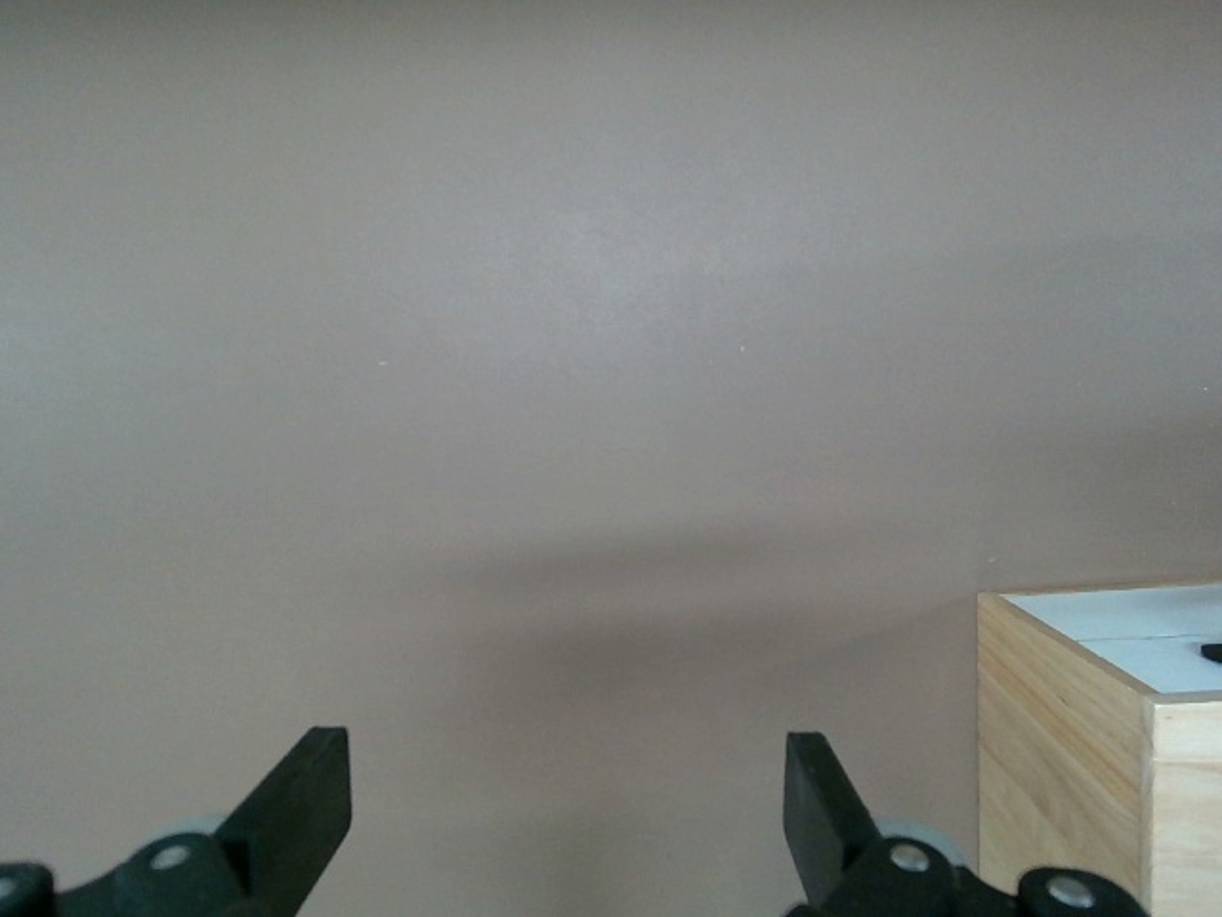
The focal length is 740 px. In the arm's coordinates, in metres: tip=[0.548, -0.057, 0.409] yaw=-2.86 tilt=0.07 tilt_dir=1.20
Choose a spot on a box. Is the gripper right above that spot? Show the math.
Box: pixel (1070, 734)
Spot straight below the gripper: (626, 470)
Error right in the picture: about 0.279 m
Error up in the picture: about -0.151 m
Picture right, in the arm's axes = (cos(yaw), sin(yaw)) = (cos(-2.86), sin(-2.86)) = (-0.961, -0.278)
Picture up, in the arm's axes = (-sin(yaw), cos(yaw)) = (0.278, -0.961)
Move = error right * picture right + error up * picture up = 0.279 * (-0.961, -0.278) + (-0.151) * (0.278, -0.961) = (-0.310, 0.068) m
Goal = tip + move = (0.548, -0.057) + (-0.310, 0.068) = (0.238, 0.011) m
Length of the move = sqrt((-0.310)^2 + 0.068^2) = 0.317 m
Lined up (within 0.02 m)? 0.317 >= 0.02, so no
